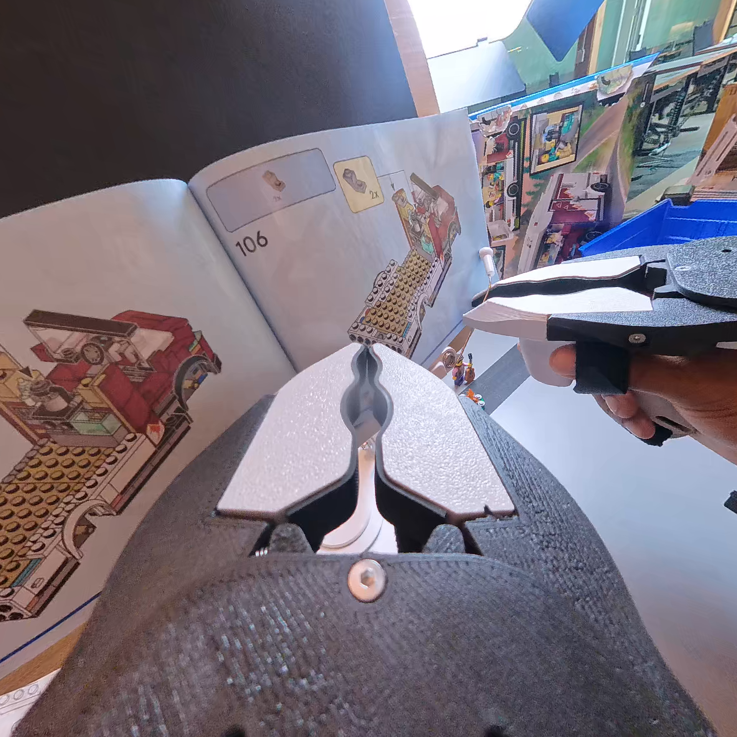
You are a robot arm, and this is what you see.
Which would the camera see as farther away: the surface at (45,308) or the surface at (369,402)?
The surface at (369,402).
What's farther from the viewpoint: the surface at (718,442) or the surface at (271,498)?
The surface at (718,442).
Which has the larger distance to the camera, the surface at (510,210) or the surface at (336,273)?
The surface at (510,210).
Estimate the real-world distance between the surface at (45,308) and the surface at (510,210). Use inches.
18.8 inches.
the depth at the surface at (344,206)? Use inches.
5.7 inches.
